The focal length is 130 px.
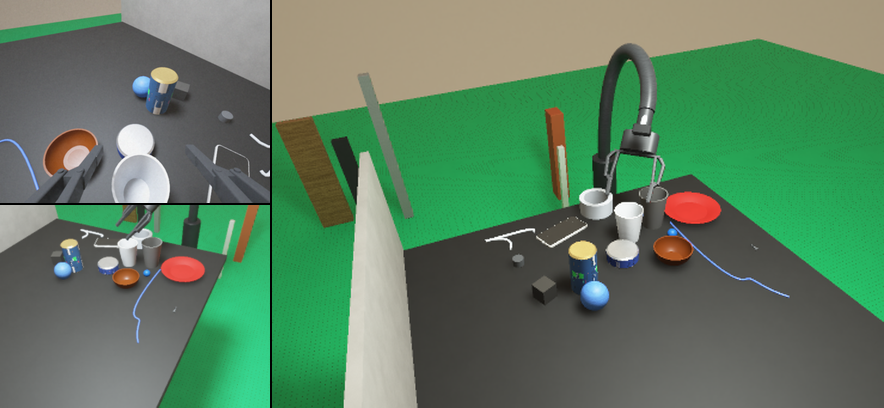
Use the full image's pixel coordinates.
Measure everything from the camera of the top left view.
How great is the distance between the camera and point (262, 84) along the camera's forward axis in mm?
500

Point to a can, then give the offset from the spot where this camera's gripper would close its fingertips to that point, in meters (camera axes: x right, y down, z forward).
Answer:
(134, 140), offset (-0.012, 0.028, 0.126)

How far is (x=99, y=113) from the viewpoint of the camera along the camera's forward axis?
1.212ft

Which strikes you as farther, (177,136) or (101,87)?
(101,87)

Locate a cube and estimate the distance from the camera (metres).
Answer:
(180, 91), 0.398 metres

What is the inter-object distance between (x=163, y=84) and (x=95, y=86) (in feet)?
0.840

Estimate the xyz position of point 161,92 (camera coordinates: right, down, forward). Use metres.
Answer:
(0.064, -0.023, 0.309)

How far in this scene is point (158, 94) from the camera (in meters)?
0.317

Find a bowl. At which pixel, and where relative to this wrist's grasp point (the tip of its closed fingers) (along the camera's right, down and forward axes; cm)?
(68, 150), offset (-16.1, 5.2, 13.4)

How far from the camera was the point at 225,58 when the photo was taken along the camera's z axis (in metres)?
0.559

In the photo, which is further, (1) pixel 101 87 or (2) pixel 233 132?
(1) pixel 101 87

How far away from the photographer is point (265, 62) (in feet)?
1.528

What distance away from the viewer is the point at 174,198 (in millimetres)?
243

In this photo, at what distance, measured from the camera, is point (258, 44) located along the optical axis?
0.460 metres

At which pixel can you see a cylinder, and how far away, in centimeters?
(225, 116), 35.8 centimeters

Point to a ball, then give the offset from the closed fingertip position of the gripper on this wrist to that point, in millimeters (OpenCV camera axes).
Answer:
(141,86), offset (8, -101, 222)

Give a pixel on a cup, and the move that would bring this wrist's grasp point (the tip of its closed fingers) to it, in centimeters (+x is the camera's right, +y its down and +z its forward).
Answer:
(140, 180), offset (-0.1, 10.0, 10.2)

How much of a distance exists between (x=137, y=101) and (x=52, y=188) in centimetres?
33.2

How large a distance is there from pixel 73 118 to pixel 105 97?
116mm

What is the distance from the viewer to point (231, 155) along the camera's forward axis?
0.297 meters

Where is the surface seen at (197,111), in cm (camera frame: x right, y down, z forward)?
(19.3, 3.1, 39.5)

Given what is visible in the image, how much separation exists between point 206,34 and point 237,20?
11.6 cm

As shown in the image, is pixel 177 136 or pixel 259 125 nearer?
pixel 177 136
